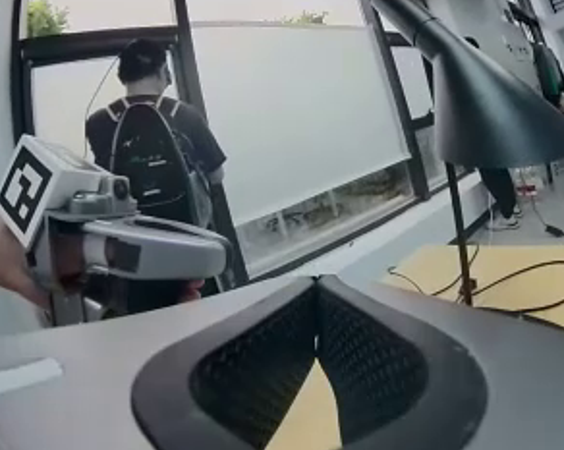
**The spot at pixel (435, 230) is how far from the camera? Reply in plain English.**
Roughly 2.05 m.

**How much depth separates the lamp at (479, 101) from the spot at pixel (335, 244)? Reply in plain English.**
1.81 m behind.

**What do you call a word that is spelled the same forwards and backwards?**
It is called a palindrome.

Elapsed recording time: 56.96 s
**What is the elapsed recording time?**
The elapsed recording time is 56.96 s.

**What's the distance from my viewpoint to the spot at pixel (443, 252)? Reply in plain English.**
It's about 0.66 m away.

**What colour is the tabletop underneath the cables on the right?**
The tabletop is yellow.

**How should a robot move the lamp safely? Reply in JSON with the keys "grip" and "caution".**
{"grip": "Hold it by the thin stem and keep it upright", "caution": "Avoid squeezing the shade and watch for cables nearby"}

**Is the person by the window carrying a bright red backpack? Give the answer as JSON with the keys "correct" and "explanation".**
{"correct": false, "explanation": "The backpack is black, not bright red."}

